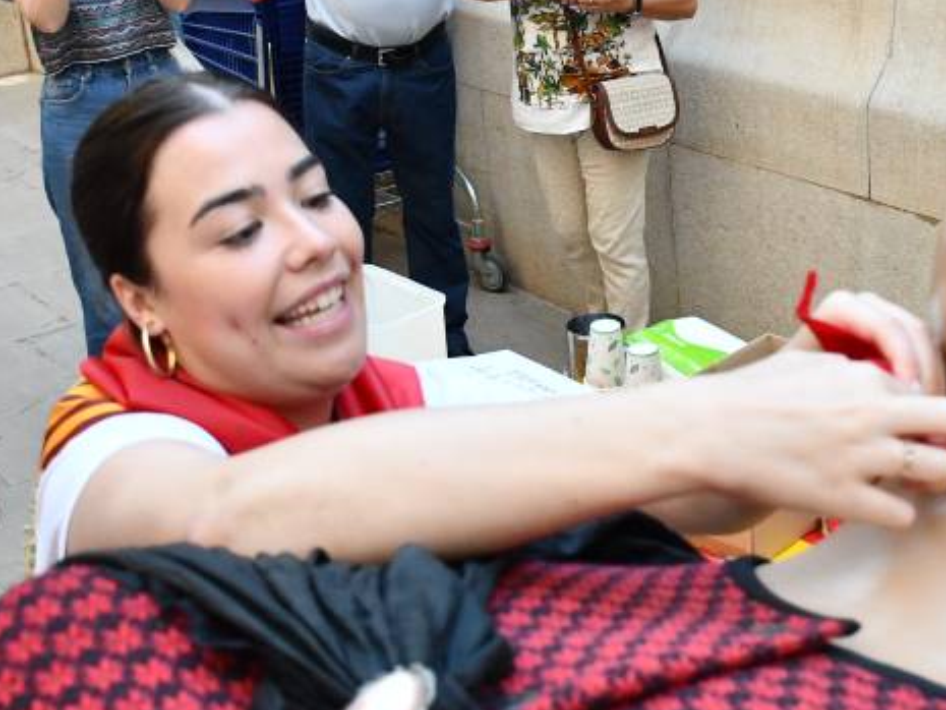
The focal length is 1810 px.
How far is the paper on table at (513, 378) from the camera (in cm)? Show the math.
Edges: (425, 403), (584, 386)
True size ~ 30.9 cm
Size in pixels = sqrt((584 - 425)**2 + (403 - 386)**2) = 160 px
Depth = focal length * true size / size in pixels = 1810 * 30.9 / 160 = 349.6 cm
